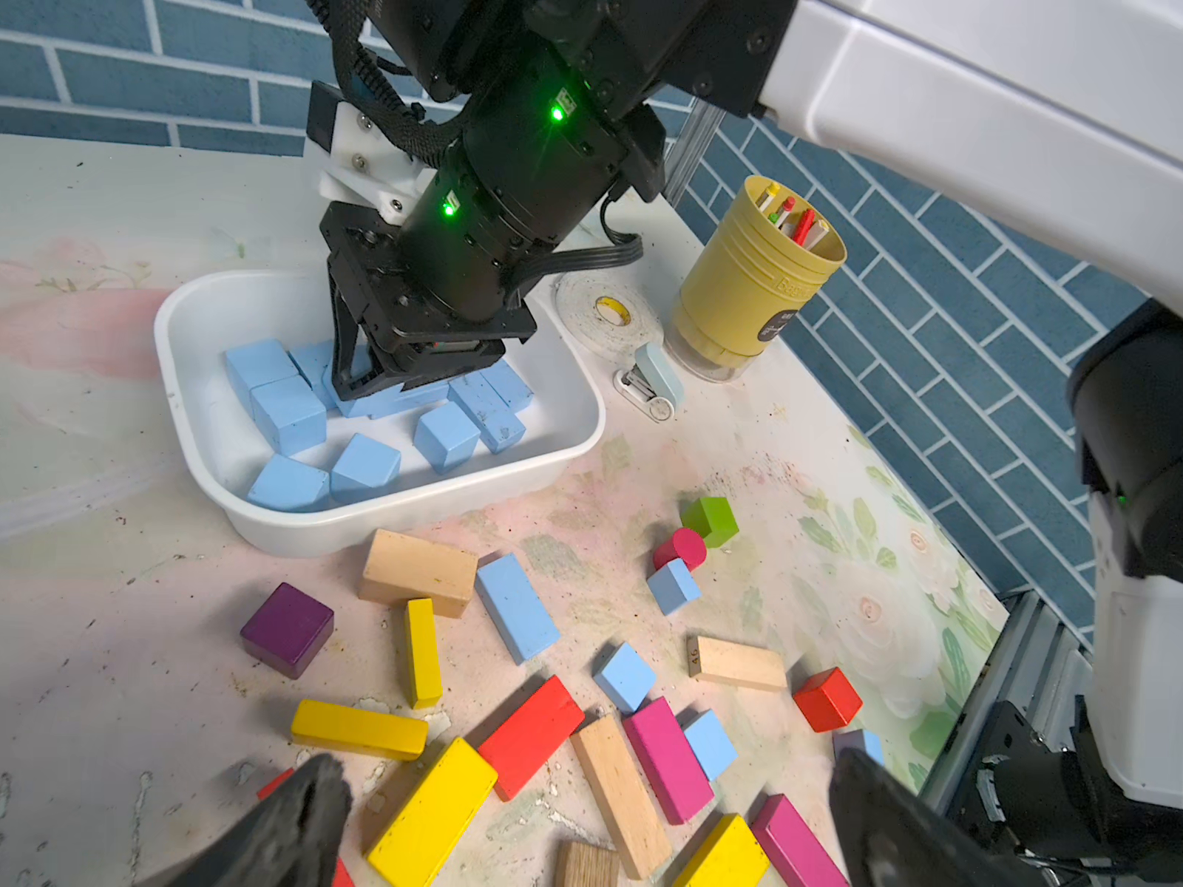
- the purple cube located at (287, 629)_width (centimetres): 3
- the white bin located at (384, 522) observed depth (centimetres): 28
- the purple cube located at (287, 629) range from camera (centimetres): 24
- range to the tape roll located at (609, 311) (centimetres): 52
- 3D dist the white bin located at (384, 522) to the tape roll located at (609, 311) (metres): 0.34
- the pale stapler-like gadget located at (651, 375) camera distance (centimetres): 44
